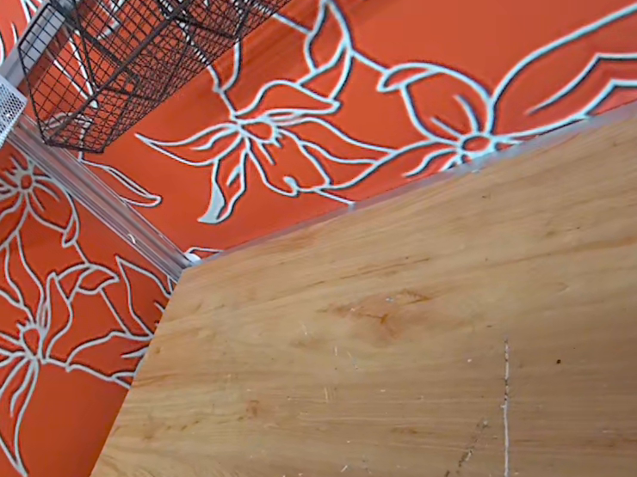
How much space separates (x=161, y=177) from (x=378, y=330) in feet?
1.352

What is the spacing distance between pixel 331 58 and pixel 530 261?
26.1 centimetres

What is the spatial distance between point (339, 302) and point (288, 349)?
0.235 ft

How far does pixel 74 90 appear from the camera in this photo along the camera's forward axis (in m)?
0.719

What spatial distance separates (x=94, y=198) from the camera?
879 mm

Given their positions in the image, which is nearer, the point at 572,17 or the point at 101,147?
the point at 572,17

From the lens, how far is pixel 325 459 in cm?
51.6

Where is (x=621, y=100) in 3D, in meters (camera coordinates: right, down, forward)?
(0.235, -0.104, 0.597)

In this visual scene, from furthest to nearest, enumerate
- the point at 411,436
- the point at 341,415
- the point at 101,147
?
the point at 101,147
the point at 341,415
the point at 411,436

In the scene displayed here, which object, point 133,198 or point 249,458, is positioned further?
point 133,198

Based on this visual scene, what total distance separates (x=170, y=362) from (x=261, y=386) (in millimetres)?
218

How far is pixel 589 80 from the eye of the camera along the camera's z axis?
0.590 metres

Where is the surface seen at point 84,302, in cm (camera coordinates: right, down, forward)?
(-36.0, 9.1, 84.2)

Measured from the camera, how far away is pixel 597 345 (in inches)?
17.64

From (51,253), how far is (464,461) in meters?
0.636

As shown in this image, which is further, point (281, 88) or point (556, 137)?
point (281, 88)

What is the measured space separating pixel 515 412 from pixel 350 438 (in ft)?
0.428

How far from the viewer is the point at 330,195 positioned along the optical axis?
2.515ft

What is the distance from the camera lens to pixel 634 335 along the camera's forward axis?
43.9 centimetres

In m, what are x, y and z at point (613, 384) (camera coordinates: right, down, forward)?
(0.171, 0.087, 0.424)

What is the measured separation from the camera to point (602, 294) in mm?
471

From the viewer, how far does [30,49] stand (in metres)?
0.650

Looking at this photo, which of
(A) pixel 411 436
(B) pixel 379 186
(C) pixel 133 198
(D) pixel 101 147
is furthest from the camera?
(C) pixel 133 198
